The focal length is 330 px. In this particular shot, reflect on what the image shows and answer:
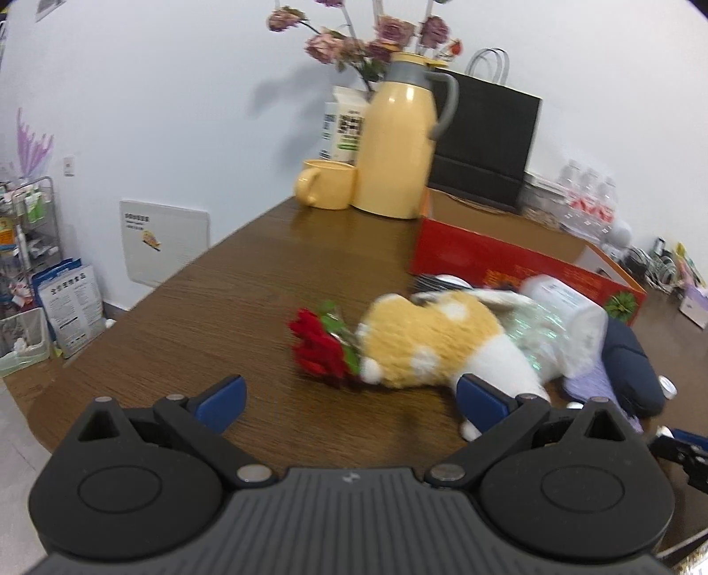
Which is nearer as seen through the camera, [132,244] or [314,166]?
[314,166]

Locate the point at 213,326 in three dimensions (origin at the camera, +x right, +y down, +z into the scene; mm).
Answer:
(-109, 24, 243)

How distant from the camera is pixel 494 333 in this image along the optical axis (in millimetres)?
202

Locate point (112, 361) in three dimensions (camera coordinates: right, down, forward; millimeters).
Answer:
(-170, 47, 186)

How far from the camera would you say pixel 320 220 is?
0.510 metres

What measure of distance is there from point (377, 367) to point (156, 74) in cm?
113.4

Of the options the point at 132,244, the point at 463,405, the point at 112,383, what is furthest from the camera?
the point at 132,244

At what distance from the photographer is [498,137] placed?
1.977ft

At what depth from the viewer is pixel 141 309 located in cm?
24.2

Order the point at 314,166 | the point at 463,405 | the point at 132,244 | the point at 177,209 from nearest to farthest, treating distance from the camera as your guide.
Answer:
the point at 463,405 → the point at 314,166 → the point at 177,209 → the point at 132,244

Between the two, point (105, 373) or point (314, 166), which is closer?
point (105, 373)

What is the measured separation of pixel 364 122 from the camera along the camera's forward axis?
1.766ft

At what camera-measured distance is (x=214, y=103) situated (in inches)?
30.48

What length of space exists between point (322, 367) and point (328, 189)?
1.399 feet

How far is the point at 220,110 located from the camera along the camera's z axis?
78.3 cm

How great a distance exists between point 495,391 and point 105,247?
1475 millimetres

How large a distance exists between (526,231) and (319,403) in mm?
501

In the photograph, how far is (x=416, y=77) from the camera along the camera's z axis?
0.482 meters

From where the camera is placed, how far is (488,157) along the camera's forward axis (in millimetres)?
628

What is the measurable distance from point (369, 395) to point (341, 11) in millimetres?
884

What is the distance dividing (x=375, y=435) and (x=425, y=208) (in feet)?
0.954

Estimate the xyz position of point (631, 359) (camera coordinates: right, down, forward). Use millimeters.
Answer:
(276, 63, 234)

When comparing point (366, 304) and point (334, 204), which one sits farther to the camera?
point (334, 204)
